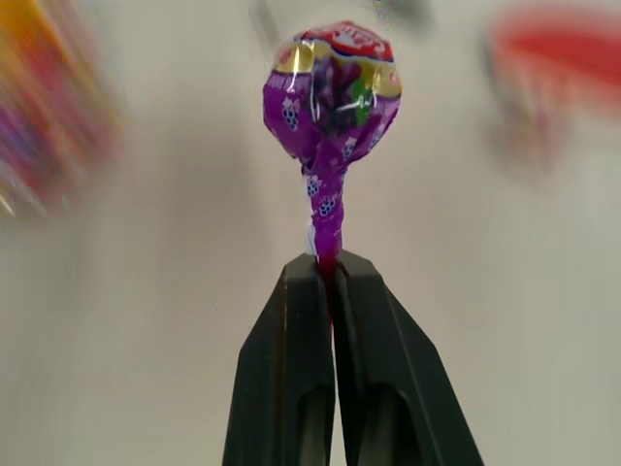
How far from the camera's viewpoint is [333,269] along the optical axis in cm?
9.0

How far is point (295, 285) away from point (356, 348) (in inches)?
0.77

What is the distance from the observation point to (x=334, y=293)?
82mm

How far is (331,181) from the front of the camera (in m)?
0.08

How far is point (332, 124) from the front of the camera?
80mm

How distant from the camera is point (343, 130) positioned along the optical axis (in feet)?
0.27

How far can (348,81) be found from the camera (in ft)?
0.26

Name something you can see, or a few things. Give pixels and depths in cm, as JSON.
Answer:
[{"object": "purple lollipop", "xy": [332, 91], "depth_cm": 7.9}]

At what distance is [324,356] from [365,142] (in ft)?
0.15

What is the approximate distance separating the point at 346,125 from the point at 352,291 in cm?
3.4

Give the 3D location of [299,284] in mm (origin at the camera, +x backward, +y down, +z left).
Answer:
(-78, 11, 1)

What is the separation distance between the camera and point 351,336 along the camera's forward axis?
2.58 inches

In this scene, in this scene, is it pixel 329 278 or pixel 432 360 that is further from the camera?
pixel 329 278

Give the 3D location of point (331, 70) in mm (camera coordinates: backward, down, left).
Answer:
(-78, -33, -5)

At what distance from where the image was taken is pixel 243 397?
0.06m

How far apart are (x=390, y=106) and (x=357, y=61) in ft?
0.04
